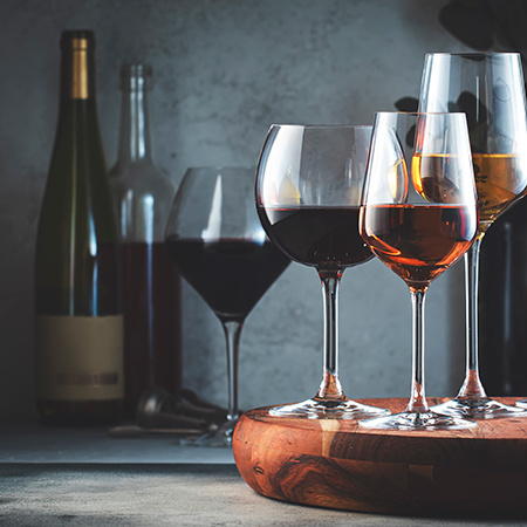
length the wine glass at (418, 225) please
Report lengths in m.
0.19 m or so.
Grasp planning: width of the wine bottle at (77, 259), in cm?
Close to 7 cm.
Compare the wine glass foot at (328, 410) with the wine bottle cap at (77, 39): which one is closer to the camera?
Closer: the wine glass foot
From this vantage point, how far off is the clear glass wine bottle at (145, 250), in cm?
Around 143 cm.
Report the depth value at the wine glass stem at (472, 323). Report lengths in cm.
It's roughly 110 cm from the lens.
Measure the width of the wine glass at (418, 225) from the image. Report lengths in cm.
Around 7 cm across.
